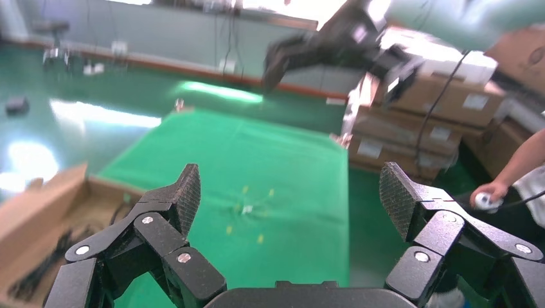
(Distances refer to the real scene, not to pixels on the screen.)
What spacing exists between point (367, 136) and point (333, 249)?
1477mm

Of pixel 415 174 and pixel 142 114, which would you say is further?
pixel 142 114

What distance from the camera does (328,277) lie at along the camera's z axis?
1.623 feet

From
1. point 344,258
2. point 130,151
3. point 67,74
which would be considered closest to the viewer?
point 344,258

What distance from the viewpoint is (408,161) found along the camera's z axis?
1912mm

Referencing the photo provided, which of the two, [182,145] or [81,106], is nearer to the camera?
[182,145]

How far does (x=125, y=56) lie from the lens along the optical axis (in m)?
3.432

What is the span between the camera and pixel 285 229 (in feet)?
1.893

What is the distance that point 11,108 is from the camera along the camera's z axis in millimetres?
2431

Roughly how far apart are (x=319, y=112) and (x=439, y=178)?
4.214 ft

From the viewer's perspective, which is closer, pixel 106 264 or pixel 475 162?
pixel 106 264

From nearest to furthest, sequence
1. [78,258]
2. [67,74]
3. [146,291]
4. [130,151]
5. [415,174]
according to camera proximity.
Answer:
1. [78,258]
2. [146,291]
3. [130,151]
4. [415,174]
5. [67,74]

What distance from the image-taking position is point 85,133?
2217mm

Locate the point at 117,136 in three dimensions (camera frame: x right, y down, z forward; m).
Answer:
(-1.239, -0.169, 2.220)

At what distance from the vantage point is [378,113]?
1780 mm

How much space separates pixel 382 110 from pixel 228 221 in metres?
1.486

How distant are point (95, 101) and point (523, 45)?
3.562 meters

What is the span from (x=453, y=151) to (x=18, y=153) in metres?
2.992

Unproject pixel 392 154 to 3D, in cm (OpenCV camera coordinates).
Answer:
(81.7, -2.1, 191.3)

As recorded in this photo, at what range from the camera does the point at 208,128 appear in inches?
34.62

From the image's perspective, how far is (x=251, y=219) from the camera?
0.591 m

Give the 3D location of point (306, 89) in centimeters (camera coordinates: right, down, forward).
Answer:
(38.5, -79.3, 326.1)

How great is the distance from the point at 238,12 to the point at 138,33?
126.8cm
